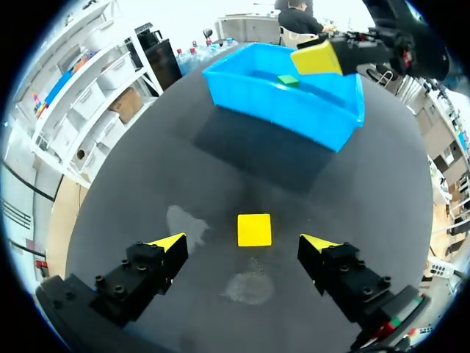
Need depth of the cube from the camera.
about 0.135 m
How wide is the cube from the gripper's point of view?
about 0.031 m
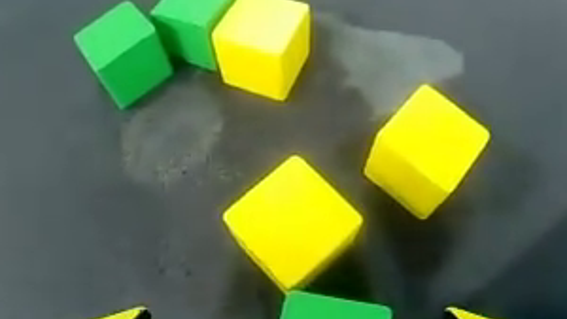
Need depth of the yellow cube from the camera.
about 0.112 m
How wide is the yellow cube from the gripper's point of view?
about 0.031 m
